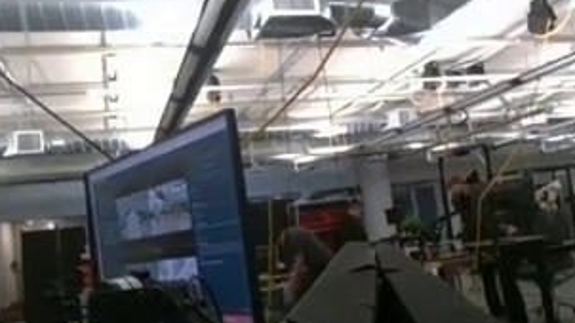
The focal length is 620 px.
distance camera the surface at (x=275, y=183)
(Unit: m)

Around 5.3 m

Could you tell me how far apart the surface at (x=275, y=183) and the surface at (x=349, y=147) really are in m?

Around 0.7 m

what is distance between the surface at (x=105, y=213) and the surface at (x=383, y=181)
(Unit: m)

Around 4.0 m

Which sits further from the lens, the surface at (x=105, y=213) or the surface at (x=476, y=242)?

The surface at (x=476, y=242)

